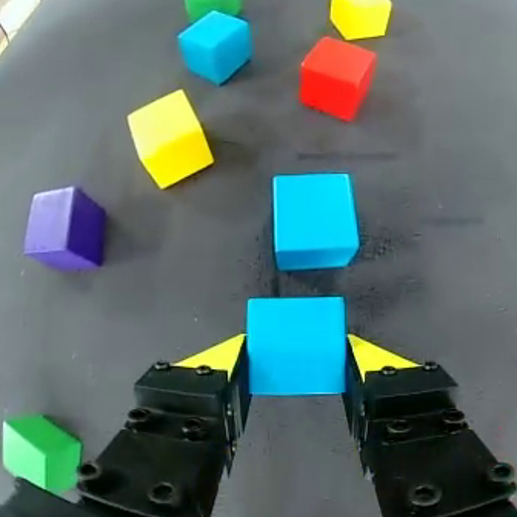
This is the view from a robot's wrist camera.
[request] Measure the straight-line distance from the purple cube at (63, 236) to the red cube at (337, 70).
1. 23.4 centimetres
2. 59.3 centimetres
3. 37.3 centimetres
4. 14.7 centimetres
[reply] 4.
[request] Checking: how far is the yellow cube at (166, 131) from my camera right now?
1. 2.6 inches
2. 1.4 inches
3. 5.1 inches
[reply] 3.
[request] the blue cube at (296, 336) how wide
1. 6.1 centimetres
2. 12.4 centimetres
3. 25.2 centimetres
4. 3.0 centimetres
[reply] 4.
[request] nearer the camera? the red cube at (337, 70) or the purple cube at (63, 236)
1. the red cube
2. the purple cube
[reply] 2.
